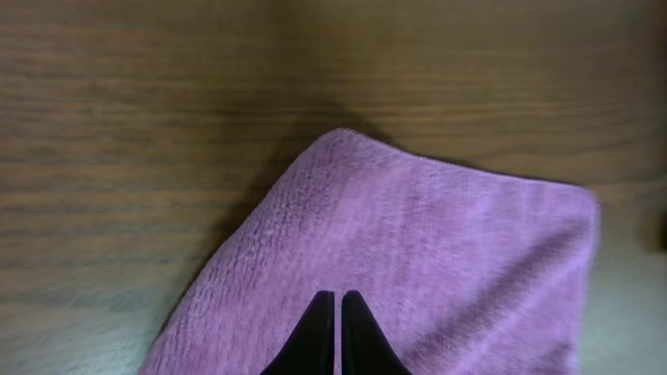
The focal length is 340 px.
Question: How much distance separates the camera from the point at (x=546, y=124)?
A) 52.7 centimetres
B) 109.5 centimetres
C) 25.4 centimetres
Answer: C

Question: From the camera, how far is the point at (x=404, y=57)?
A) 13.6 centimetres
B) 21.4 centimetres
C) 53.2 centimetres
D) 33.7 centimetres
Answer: B

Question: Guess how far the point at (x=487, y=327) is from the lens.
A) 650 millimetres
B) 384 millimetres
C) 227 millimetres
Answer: C

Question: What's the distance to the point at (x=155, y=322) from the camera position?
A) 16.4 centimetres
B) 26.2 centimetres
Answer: A

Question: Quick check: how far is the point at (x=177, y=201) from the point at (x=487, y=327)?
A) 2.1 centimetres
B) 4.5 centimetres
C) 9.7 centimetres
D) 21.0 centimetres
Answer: D

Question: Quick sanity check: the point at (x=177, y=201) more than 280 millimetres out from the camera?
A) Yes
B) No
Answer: B

